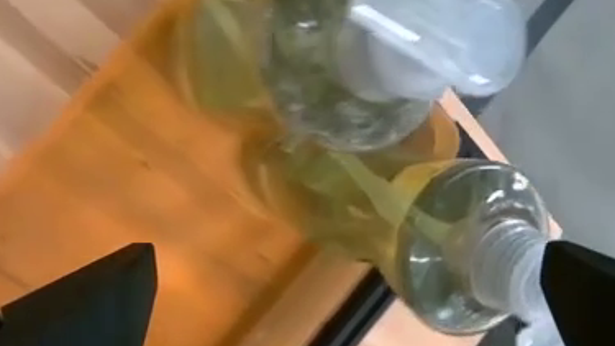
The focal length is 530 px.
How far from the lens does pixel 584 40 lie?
1.45m

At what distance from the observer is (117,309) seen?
0.289 feet

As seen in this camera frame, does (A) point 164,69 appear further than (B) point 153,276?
Yes

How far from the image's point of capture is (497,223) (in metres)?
0.16

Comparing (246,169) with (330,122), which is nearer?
(330,122)

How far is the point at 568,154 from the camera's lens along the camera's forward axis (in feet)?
4.94

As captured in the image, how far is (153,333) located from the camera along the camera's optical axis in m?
0.34

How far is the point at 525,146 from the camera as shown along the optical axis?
4.730 feet

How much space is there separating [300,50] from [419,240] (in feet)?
0.24

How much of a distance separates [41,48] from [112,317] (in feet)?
0.83

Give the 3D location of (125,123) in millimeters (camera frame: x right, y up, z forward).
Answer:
(-108, 29, 316)

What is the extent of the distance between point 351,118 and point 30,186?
0.747ft

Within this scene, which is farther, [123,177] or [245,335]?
[245,335]

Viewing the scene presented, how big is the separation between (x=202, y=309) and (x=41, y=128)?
15.1cm

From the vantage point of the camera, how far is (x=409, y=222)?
0.18 metres

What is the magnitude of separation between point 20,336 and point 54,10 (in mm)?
271

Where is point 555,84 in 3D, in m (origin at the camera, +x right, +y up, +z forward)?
(0.675, 0.242, 1.441)

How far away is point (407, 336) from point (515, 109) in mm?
1124

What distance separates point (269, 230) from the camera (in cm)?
36.2

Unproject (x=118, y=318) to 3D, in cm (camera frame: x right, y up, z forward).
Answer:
(-3.2, -2.4, 8.9)

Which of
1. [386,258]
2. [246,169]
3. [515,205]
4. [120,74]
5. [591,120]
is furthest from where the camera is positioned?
[591,120]

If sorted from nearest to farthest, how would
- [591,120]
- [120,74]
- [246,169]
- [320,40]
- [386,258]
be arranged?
[320,40]
[386,258]
[120,74]
[246,169]
[591,120]

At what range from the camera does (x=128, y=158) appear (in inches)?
12.60
